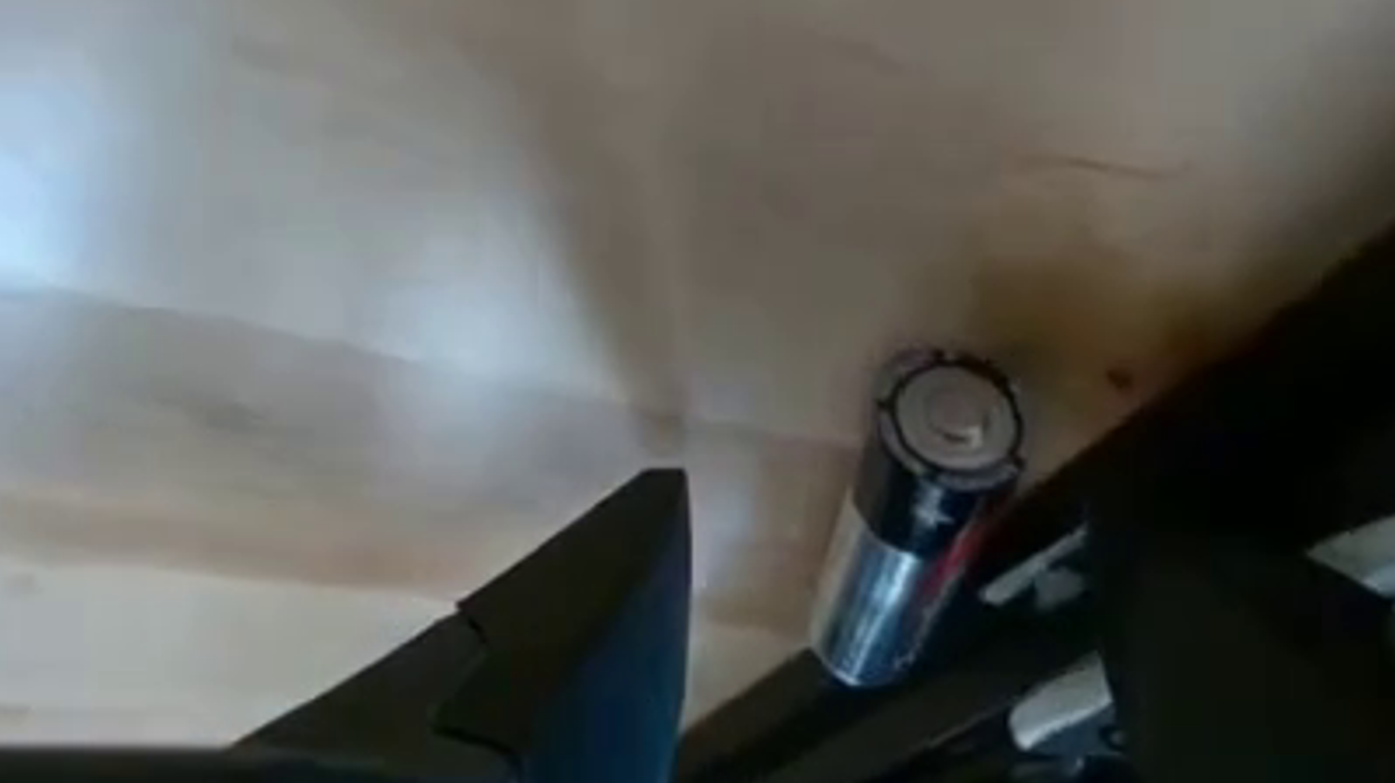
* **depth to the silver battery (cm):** 10.6
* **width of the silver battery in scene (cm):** 1.3
